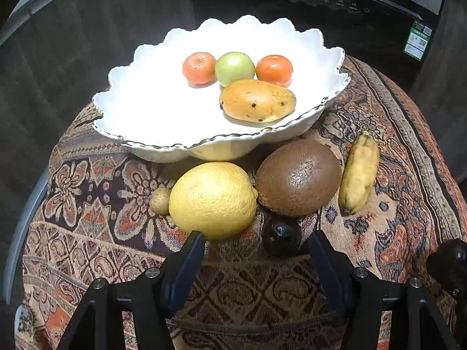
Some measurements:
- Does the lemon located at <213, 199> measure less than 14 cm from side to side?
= Yes
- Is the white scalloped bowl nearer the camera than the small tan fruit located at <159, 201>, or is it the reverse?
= small tan fruit
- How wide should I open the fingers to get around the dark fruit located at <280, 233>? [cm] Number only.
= 2.8
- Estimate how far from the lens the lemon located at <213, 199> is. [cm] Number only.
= 11.4
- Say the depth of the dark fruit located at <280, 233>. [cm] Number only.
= 13.0
